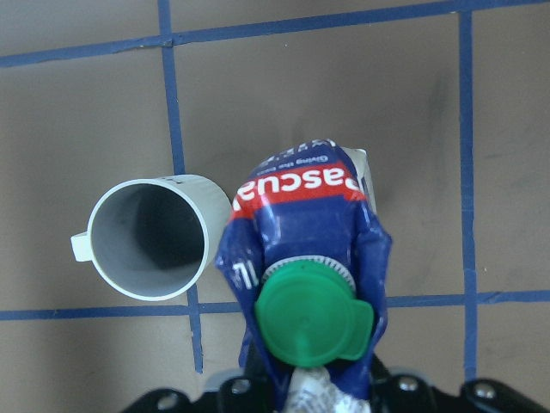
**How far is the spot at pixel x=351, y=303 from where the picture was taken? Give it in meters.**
Approx. 0.117 m.

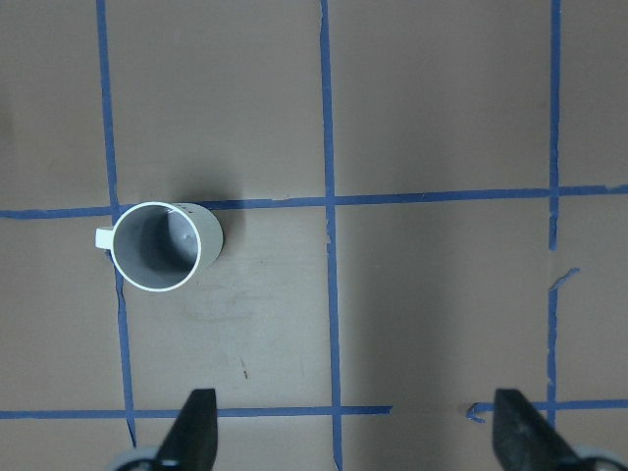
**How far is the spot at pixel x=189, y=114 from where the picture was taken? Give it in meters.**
Approx. 0.495 m.

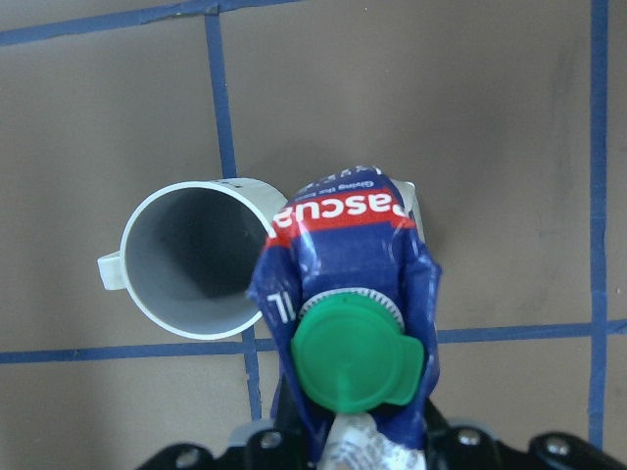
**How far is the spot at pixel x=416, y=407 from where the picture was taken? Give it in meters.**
Approx. 0.125 m.

